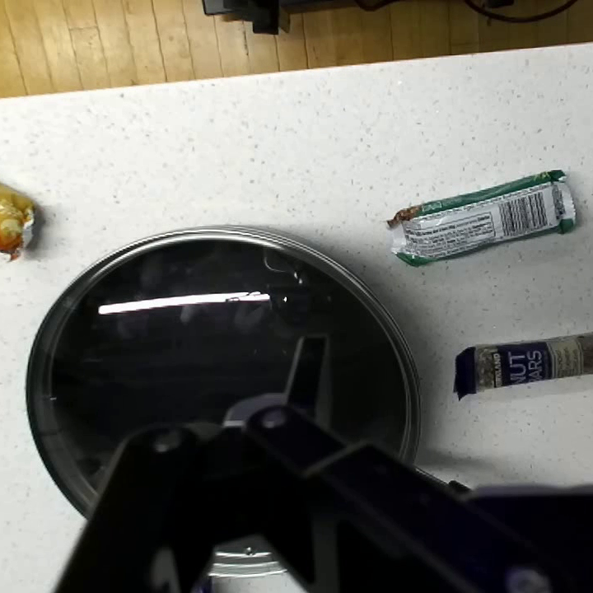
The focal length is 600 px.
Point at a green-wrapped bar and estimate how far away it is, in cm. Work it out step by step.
Pixel: (484, 222)
Endpoints: (392, 240), (572, 198)
Size in pixels = √((572 − 392)² + (240 − 198)²) = 185 px
Real size ≈ 13.2 cm
Distance from the camera = focal length × real size ÷ size in pixels = 600 × 13.2 ÷ 185 = 42.8 cm
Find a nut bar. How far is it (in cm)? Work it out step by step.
Pixel: (554, 358)
Endpoints: (546, 339), (552, 380)
Size in pixels = √((552 − 546)² + (380 − 339)²) = 41 px
Real size ≈ 3.2 cm
Distance from the camera = focal length × real size ÷ size in pixels = 600 × 3.2 ÷ 41 = 46.8 cm
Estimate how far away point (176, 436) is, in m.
0.11
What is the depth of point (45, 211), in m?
0.45
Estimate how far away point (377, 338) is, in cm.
46.8
